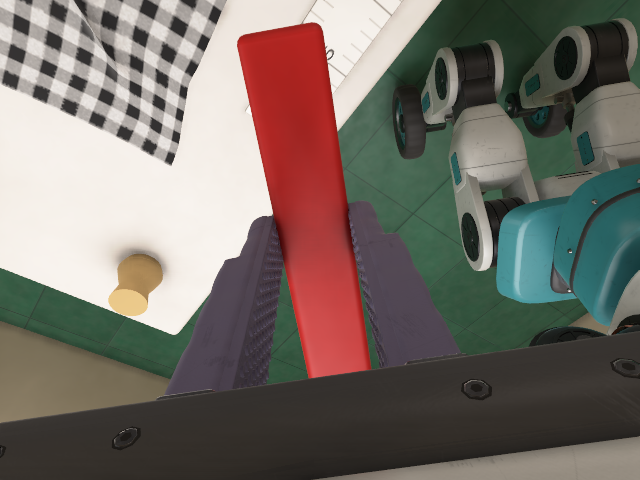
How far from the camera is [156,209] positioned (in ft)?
2.08

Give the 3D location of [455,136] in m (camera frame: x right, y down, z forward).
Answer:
(0.276, -0.211, 0.874)

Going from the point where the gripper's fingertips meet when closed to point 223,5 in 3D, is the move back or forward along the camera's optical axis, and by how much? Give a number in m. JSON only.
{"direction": "forward", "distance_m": 0.271}

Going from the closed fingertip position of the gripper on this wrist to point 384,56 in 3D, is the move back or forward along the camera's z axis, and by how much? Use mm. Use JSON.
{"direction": "forward", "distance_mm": 317}

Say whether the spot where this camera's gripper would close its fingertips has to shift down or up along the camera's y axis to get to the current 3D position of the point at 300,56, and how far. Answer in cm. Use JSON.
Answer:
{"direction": "up", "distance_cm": 6.9}

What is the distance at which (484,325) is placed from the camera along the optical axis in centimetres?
195.5

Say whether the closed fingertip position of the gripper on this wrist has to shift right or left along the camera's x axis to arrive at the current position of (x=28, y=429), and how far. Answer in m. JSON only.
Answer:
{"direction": "left", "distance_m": 0.051}

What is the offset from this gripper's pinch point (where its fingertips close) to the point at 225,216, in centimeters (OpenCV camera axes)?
(-14.1, -3.2, 44.2)

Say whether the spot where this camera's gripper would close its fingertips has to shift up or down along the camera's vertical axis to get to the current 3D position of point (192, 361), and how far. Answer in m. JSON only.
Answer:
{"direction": "down", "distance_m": 0.034}

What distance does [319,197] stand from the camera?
193 mm

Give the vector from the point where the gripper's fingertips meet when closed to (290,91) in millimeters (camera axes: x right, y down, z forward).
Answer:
(-10, -57, -33)

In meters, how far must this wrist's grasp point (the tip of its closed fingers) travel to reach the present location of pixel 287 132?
0.05

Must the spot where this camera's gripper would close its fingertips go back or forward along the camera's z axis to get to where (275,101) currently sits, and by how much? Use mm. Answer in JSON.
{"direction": "back", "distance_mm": 31}

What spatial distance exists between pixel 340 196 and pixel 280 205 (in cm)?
2.7

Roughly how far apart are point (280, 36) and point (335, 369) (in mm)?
163

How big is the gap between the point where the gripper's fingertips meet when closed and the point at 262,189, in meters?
0.43

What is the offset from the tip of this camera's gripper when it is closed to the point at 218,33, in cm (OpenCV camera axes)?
(-11.6, -23.6, 29.1)

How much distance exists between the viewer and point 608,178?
546 mm

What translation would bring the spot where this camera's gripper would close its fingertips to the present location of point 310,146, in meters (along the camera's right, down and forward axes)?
(-0.002, -0.036, -0.024)

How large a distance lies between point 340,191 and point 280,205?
0.091 feet
